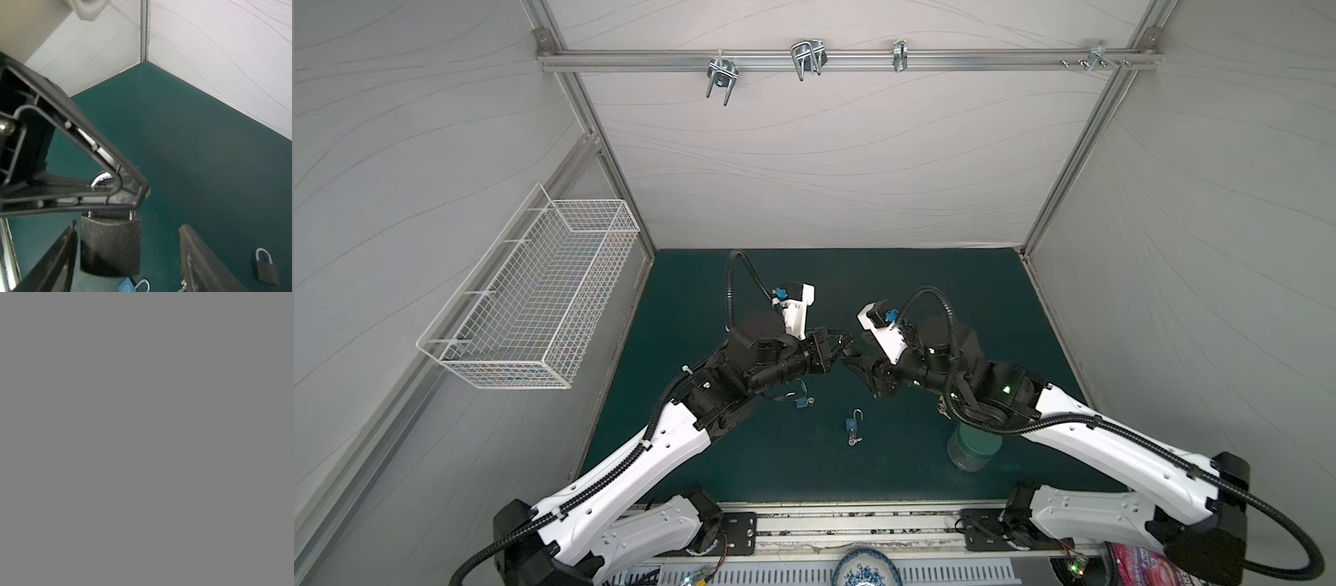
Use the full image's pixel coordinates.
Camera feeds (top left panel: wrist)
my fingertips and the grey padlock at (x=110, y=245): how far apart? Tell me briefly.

The gap between the jaw tips and the grey padlock at (x=110, y=245) is about 1.5cm.

